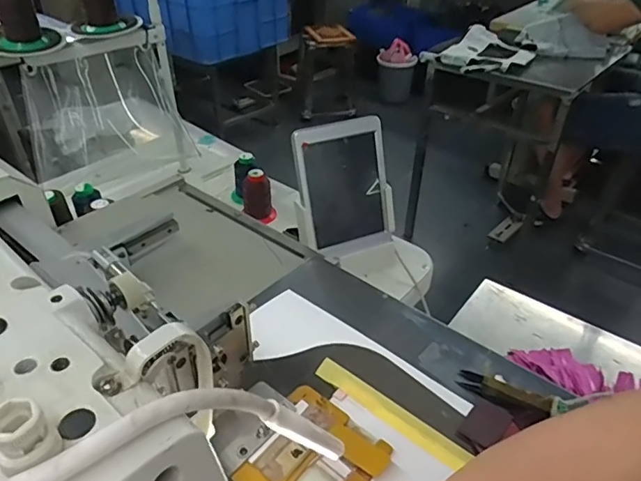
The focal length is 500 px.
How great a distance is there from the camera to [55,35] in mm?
800

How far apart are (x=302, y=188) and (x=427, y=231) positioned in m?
1.438

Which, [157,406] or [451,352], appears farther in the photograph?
[451,352]

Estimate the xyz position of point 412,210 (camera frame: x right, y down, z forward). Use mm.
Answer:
(382, -126, 2105)

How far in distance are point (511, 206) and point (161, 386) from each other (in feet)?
6.664

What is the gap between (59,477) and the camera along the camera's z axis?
0.164 m

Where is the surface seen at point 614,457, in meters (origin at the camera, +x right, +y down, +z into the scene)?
(0.165, 0.122, 0.283)

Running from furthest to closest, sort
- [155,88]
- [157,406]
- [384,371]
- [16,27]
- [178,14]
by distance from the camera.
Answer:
[178,14] > [155,88] > [16,27] > [384,371] > [157,406]

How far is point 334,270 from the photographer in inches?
26.01

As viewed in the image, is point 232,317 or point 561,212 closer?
point 232,317

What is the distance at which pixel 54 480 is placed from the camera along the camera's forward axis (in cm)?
16.3

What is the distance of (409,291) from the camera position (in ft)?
2.658

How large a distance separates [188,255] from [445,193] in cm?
162.5

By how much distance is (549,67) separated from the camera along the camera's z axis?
1714 mm

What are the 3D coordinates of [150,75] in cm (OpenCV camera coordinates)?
(-32.0, -31.1, 95.3)

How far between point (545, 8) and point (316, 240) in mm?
1965

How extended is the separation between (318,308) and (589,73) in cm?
172.3

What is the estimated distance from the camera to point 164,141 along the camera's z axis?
1.036 m

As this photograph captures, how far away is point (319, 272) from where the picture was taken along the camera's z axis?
0.652m

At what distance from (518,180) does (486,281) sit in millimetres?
1283

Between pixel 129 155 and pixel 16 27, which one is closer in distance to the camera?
pixel 16 27

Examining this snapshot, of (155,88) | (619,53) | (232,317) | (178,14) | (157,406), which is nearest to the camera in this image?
(157,406)

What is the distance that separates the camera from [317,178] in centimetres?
75.4
